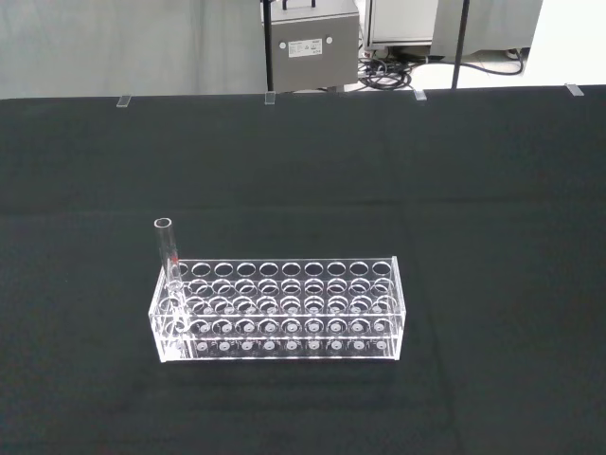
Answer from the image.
Question: What's the distance from my viewpoint to pixel (x=140, y=221) (cm)? Leave out the unit.
Answer: 78.5

Question: I want to know how far pixel (x=178, y=112) is from the camera. (in cm) Leave out the unit.
Answer: 101.3

Question: closer one? pixel (x=24, y=220) / pixel (x=466, y=322)
Answer: pixel (x=466, y=322)

Question: Distance, pixel (x=466, y=322) to pixel (x=24, y=220) (cm)? Leave out the unit.
Answer: 58.9

Question: Give me the range from the camera to pixel (x=187, y=239). (in cm) Leave out the unit.
Answer: 75.5

